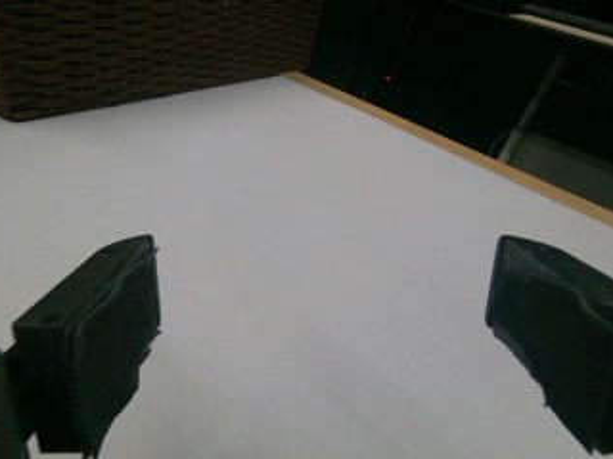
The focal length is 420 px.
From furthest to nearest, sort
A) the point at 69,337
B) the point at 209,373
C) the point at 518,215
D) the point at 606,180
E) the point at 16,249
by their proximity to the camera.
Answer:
the point at 606,180 > the point at 518,215 > the point at 16,249 > the point at 209,373 > the point at 69,337

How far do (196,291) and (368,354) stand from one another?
0.089 m

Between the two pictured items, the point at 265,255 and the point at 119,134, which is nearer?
the point at 265,255

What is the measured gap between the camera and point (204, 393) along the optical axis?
0.164 meters

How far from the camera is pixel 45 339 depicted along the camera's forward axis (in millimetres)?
60

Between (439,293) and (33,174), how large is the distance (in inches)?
10.13

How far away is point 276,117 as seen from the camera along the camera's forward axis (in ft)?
1.339

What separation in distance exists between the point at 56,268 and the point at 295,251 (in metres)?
0.127

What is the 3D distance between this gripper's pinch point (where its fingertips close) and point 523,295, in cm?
4.9

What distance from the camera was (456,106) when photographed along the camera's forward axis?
174.0cm

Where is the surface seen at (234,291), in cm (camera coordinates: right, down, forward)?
(-3.7, 3.2, 21.1)

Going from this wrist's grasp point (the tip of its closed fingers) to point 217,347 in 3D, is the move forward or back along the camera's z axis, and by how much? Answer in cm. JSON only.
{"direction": "forward", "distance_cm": 7.0}

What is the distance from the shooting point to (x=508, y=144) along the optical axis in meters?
1.604

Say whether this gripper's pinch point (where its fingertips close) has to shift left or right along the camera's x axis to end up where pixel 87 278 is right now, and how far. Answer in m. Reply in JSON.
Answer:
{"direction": "left", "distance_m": 0.044}

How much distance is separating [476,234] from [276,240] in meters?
0.155

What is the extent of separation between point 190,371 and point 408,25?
2014 mm

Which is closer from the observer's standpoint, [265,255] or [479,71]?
[265,255]

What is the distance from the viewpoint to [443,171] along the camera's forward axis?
39.5cm

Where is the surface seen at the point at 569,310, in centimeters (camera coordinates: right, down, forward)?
(4.8, 1.5, 7.7)

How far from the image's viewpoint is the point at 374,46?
196.3 cm

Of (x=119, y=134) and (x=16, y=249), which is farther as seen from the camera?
(x=119, y=134)

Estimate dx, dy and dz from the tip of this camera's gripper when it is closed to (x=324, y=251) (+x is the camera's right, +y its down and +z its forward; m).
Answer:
(0.007, 0.007, 0.142)

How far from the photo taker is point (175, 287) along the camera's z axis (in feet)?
0.667

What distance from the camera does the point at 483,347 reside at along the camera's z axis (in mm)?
221

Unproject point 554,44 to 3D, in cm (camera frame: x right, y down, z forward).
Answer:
(57.4, -42.9, 98.9)

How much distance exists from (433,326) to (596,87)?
1609 millimetres

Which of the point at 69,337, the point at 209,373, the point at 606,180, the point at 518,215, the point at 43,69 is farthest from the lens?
the point at 606,180
